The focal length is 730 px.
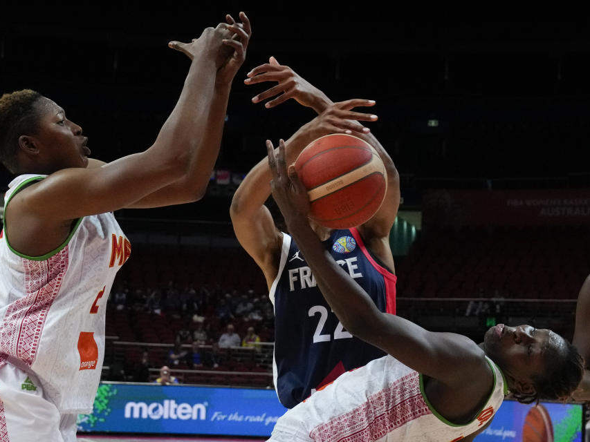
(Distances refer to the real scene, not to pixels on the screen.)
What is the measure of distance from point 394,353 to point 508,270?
1754cm

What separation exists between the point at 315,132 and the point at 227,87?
473 mm

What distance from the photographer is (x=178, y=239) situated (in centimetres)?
2238

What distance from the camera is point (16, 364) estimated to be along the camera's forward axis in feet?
7.74

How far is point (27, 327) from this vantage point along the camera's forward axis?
2.33 metres

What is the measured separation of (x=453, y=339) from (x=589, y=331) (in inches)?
59.0

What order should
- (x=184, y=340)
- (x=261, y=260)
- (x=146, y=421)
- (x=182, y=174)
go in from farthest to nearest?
(x=184, y=340), (x=146, y=421), (x=261, y=260), (x=182, y=174)

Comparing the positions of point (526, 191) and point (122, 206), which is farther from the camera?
point (526, 191)

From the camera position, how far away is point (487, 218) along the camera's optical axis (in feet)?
69.7

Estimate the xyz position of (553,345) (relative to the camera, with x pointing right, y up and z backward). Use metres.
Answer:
(0.86, -0.42, -2.47)

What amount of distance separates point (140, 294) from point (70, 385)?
55.0ft

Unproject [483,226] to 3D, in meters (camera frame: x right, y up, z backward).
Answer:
(5.42, -0.15, -21.26)

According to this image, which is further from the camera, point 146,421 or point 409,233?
point 409,233

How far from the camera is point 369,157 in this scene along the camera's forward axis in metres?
2.79

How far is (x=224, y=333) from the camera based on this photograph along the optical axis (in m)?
16.4

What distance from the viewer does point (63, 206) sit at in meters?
2.25

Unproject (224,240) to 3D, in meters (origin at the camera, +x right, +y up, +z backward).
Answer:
(-2.17, -0.61, -22.51)

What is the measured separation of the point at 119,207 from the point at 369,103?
1151 mm

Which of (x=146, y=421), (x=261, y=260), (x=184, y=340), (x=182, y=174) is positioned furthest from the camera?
(x=184, y=340)

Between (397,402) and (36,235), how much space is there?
1.31m

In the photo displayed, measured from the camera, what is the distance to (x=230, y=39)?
2.59 meters

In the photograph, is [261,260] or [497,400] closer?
[497,400]

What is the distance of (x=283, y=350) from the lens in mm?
3232
